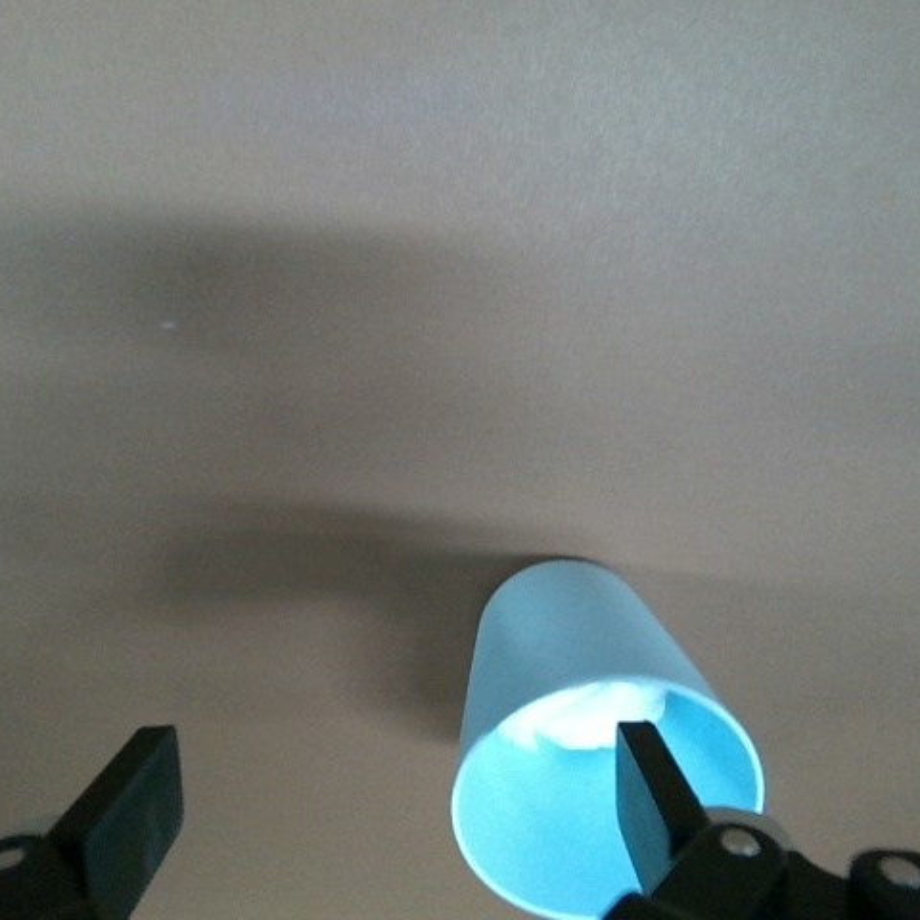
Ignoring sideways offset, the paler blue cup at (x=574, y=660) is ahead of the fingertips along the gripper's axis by 0.5 in.
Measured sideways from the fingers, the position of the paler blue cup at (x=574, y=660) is 1.6 in to the right.
